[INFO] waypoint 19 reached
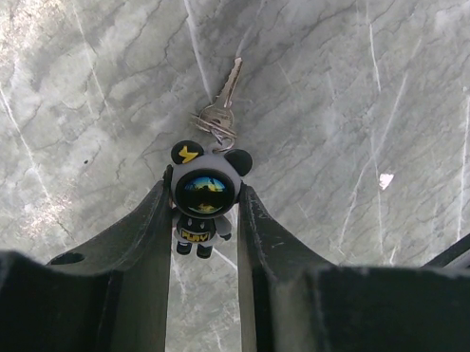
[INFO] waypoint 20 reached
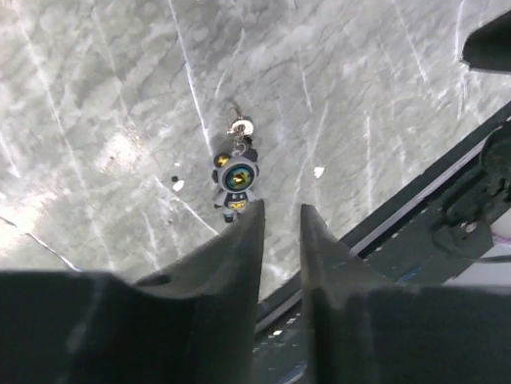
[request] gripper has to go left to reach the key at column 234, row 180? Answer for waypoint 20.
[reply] Yes
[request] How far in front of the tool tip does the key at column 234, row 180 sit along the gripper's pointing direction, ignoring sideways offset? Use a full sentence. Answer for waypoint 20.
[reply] Ignoring sideways offset, the key at column 234, row 180 is ahead of the fingertips along the gripper's pointing direction by 0.069 meters.
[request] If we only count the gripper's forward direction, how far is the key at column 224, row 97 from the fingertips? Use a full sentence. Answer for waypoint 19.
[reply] Along the gripper's pointing direction, the key at column 224, row 97 lies ahead of the fingertips by 0.036 meters.
